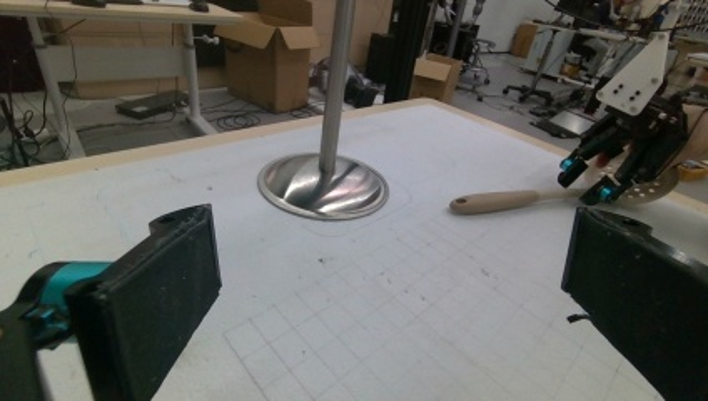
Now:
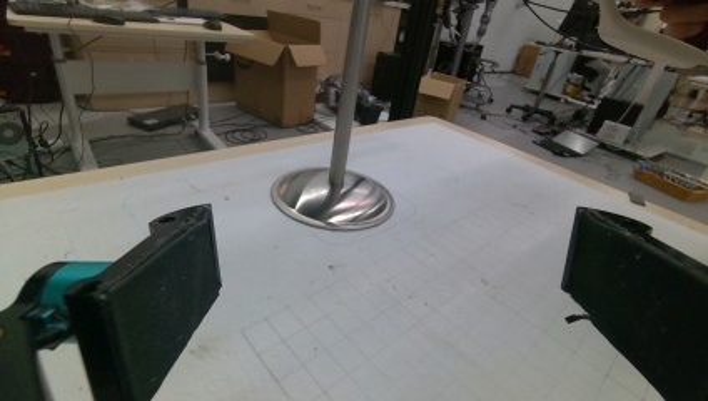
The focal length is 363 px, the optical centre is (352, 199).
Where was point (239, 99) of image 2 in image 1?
[231, 84]
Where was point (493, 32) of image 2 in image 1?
[489, 11]
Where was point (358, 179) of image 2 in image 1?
[350, 165]
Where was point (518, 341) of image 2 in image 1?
[522, 336]
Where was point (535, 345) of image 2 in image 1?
[539, 340]
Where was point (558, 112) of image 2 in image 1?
[555, 93]
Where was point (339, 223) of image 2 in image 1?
[331, 212]
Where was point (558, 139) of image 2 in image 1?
[555, 120]
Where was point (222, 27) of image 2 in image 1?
[210, 9]
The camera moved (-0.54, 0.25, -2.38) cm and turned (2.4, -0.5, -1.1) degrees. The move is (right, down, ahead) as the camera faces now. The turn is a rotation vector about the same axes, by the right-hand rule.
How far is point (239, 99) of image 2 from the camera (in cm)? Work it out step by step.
Same point in image 1: (231, 84)
Lens distortion: small
Corrected for the turn = (231, 84) rotated by (-2.4, 0.5, 1.1) degrees = (238, 99)
Disparity in x = 238 - 239 = -1 px, too small to triangulate
Estimated depth ≈ 254.4 cm
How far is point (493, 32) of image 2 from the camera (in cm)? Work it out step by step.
Same point in image 1: (489, 11)
Lens distortion: small
Corrected for the turn = (489, 11) rotated by (-2.4, 0.5, 1.1) degrees = (493, 32)
Disparity in x = 493 - 493 = 0 px, too small to triangulate
Estimated depth ≈ 430.1 cm
